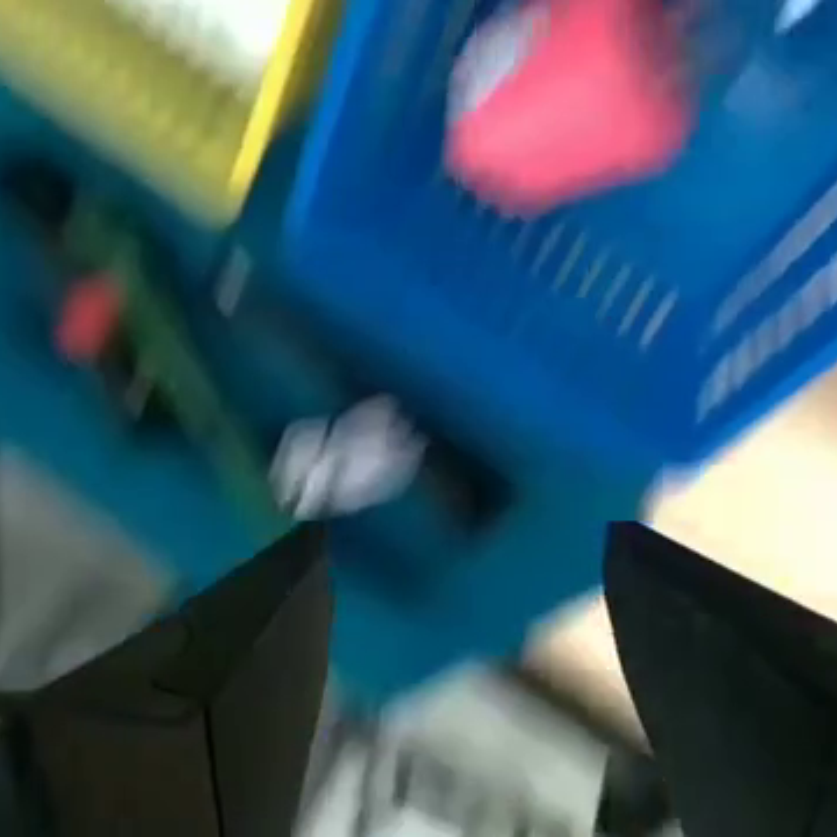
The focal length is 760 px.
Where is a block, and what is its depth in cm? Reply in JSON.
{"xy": [563, 105], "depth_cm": 16.0}
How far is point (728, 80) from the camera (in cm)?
16.4
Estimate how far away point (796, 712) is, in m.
0.064
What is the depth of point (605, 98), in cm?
15.7
